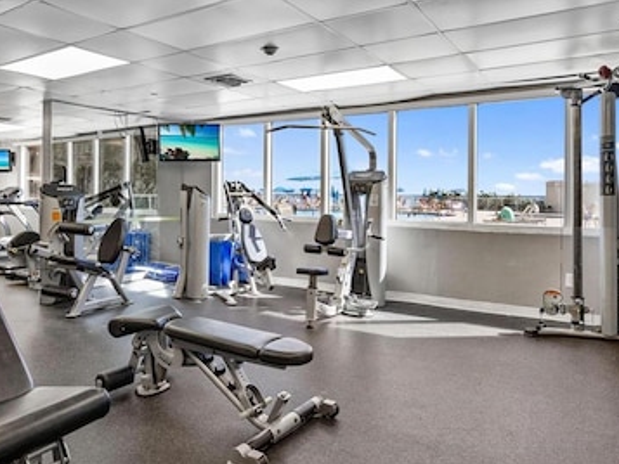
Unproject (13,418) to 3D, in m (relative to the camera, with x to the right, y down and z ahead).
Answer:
(-0.96, 0.60, 1.58)

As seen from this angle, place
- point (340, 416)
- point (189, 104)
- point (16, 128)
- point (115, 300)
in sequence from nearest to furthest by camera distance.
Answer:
point (340, 416) → point (115, 300) → point (189, 104) → point (16, 128)

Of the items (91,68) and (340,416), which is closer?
(340,416)

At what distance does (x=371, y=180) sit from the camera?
5.66 m

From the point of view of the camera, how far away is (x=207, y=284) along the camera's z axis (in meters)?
6.25

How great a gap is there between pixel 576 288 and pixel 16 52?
5566 millimetres

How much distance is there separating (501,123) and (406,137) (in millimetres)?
1174

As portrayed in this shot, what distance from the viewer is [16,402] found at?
1.71 metres

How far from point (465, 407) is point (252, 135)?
5783 millimetres

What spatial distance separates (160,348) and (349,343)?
5.96 feet

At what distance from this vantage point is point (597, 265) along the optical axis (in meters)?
5.33

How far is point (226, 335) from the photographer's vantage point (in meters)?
2.62

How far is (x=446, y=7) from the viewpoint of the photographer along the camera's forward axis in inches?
128

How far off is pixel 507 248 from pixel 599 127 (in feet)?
5.58

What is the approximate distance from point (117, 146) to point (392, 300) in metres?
6.19

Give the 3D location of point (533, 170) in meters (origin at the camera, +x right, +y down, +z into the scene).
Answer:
(2.52, -0.72, 5.73)

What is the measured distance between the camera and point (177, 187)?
8205 millimetres

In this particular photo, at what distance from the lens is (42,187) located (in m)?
5.84

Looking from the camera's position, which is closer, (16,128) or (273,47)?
(273,47)

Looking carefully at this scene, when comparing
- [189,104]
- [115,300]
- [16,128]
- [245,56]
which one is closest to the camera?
[245,56]

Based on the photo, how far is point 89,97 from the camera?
613cm

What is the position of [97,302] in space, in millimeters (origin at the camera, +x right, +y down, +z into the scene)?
(-2356, 766, 5401)
